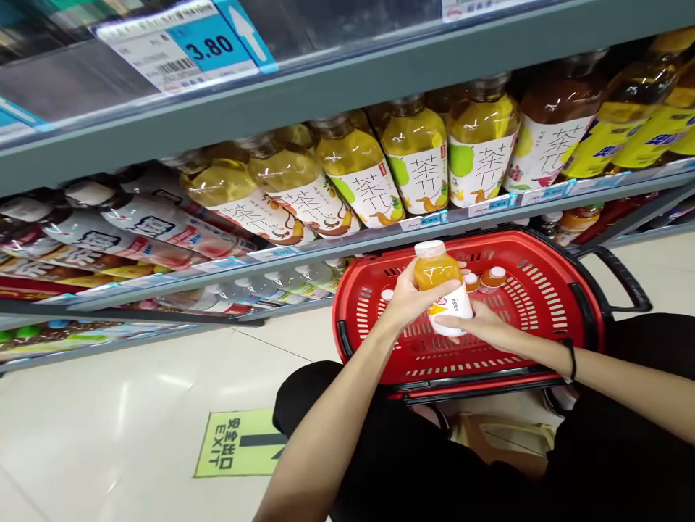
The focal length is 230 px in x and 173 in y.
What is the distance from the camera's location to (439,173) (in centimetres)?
27.5

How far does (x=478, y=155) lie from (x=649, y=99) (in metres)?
0.190

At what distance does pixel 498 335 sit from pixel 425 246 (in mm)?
181

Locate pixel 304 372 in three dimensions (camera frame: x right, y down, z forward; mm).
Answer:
(-62, 238, 407)

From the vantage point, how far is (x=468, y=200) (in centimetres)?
31.1

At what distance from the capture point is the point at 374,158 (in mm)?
259

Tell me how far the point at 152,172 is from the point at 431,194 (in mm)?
371

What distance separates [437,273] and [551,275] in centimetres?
31.6

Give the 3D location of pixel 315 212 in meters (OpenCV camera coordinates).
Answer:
(-0.037, -0.084, 0.324)

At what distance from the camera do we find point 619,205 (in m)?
0.364

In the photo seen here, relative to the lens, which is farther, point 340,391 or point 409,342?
point 409,342

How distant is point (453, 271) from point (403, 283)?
0.237 ft

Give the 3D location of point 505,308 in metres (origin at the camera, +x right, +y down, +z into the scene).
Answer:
(0.490, 0.201, 0.623)

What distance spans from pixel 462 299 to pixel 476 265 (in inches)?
12.42

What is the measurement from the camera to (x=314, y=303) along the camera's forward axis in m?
0.817

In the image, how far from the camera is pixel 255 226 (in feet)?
1.176

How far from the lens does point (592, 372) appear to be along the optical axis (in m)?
0.201

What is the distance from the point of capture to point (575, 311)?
0.331 meters

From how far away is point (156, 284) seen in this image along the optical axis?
0.532 metres

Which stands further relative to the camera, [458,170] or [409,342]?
[409,342]
